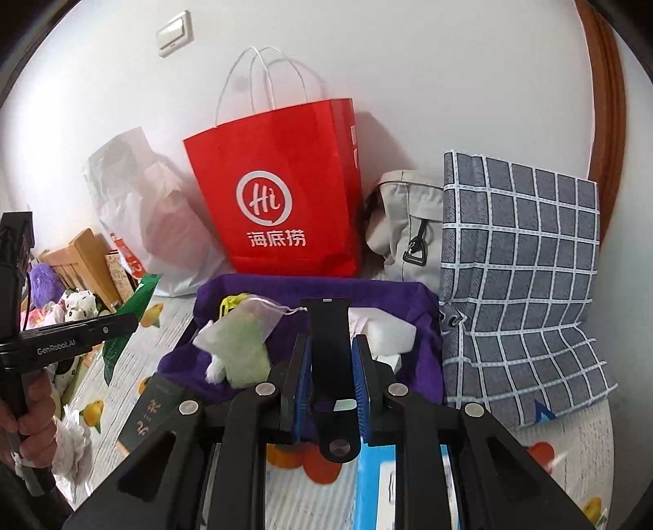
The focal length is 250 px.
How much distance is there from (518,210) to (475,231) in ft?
0.230

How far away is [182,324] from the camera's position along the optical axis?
38.0 cm

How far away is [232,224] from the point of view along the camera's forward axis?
14.43 inches

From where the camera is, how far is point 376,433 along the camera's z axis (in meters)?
0.063

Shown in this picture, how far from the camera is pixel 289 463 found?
0.680ft

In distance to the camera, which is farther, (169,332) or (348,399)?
(169,332)

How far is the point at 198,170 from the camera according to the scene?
31.1cm

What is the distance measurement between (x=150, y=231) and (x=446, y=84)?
51.3cm

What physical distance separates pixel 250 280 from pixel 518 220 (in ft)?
1.275

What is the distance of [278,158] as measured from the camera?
281 mm

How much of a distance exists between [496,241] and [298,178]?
24.7 centimetres

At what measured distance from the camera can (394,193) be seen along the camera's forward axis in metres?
0.307

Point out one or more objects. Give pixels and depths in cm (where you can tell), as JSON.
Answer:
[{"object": "dark green booklet", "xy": [155, 408], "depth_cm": 19.8}, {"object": "flat black strap", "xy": [329, 314], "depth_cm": 13.7}, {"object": "mesh pouch", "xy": [241, 343]}, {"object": "checked grey cloth", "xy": [523, 265], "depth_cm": 23.4}]

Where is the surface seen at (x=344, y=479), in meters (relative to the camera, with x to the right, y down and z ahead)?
(0.012, 0.200, 0.190)

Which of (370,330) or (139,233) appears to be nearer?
(370,330)

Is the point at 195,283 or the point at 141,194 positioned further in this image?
the point at 195,283

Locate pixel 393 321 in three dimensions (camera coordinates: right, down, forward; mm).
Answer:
(64, 46, 253)

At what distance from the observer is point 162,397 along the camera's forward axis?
0.688ft
